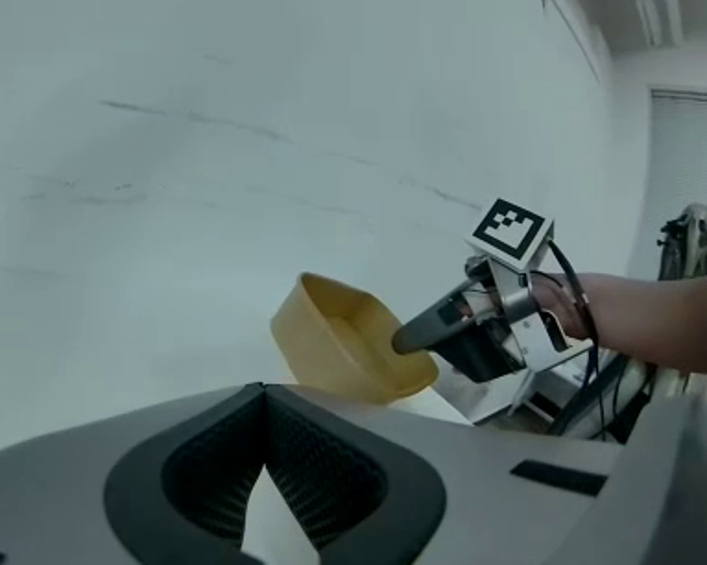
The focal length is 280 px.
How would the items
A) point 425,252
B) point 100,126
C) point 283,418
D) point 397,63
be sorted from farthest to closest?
point 425,252, point 397,63, point 100,126, point 283,418

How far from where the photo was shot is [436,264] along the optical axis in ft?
2.75

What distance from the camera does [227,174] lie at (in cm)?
42.9

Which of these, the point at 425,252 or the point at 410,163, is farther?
the point at 425,252

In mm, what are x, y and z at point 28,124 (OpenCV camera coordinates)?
(-487, -250, 198)

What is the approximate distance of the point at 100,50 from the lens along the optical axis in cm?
22.9

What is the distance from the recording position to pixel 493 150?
855 mm

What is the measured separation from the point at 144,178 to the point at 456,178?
0.78 m

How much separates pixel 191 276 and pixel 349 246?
0.35 metres

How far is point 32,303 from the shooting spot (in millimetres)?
222

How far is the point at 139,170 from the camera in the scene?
33.8 centimetres

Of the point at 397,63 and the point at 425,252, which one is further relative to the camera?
the point at 425,252

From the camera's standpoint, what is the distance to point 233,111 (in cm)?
39.7

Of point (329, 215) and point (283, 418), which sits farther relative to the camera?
point (329, 215)

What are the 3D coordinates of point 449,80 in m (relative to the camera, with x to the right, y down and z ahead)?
(0.289, -0.523, 0.660)

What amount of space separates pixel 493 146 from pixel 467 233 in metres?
0.76

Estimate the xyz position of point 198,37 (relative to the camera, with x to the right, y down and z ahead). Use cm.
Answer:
(-23.0, -41.7, 31.5)

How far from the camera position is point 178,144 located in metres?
0.36

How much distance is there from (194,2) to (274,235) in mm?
462

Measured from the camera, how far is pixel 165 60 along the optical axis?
0.980 ft

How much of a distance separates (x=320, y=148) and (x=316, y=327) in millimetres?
436

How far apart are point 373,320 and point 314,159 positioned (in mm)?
356

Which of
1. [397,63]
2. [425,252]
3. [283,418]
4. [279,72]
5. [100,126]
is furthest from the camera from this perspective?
[425,252]
